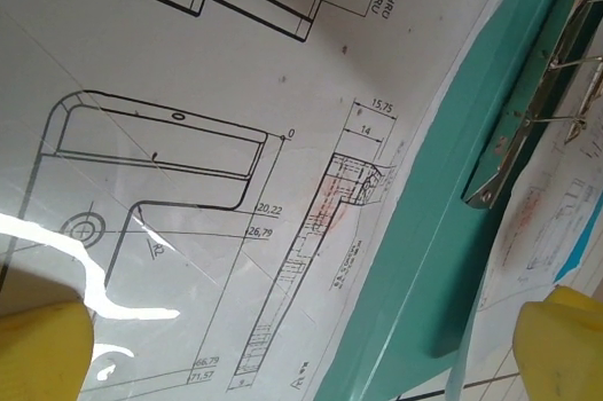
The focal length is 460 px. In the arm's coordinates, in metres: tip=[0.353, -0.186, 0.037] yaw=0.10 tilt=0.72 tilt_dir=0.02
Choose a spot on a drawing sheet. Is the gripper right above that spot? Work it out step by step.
Drawing sheet: pixel (193, 76)
Going straight down, the gripper lands at: (227, 256)
Error right in the image ~ -0.003 m
Error up in the image ~ 0.047 m
Image right, in the arm's axes = (cos(yaw), sin(yaw)) = (cos(0.10), sin(0.10)) = (0.995, 0.100)
Image up, in the arm's axes = (-sin(yaw), cos(yaw)) = (-0.100, 0.995)
Move = error right * image right + error up * image up = -0.003 * (0.995, 0.100) + 0.047 * (-0.100, 0.995) = (-0.008, 0.046) m
Target = tip + move = (0.353, -0.186) + (-0.008, 0.046) = (0.345, -0.140) m
Length of the move = sqrt((-0.008)**2 + 0.046**2) = 0.047 m
Lined up (within 0.02 m)? 0.047 >= 0.02, so no
